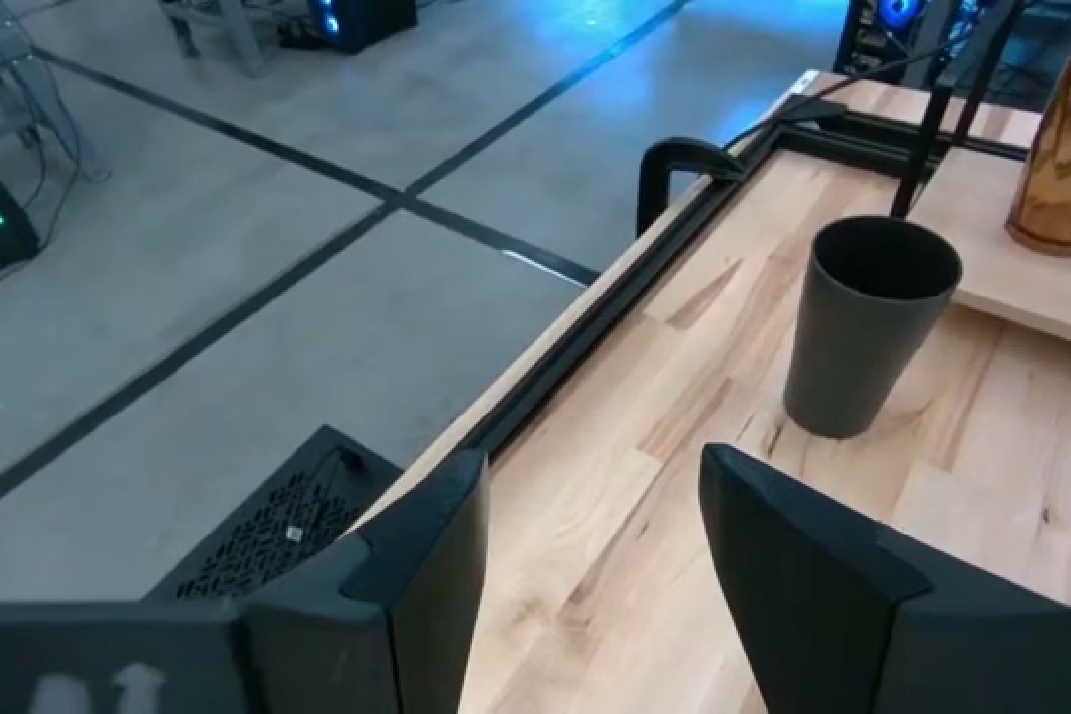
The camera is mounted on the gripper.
Which side of centre would the black cup appear on in a copy of this photo wrongly mirrored left-to-right once, right or left? Answer: left
To slip past the black cup without contact, should the gripper travel along the right or left part of the frame? Answer: left
